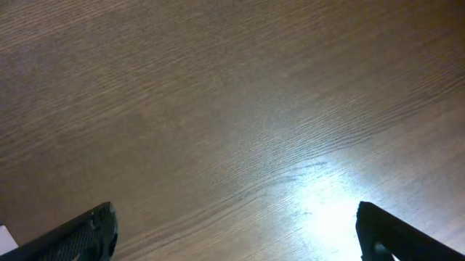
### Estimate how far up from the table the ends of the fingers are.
The drop is 19.4 cm.

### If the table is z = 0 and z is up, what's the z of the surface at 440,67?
It's 0.0 cm up.

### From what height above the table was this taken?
It's 28.0 cm up.

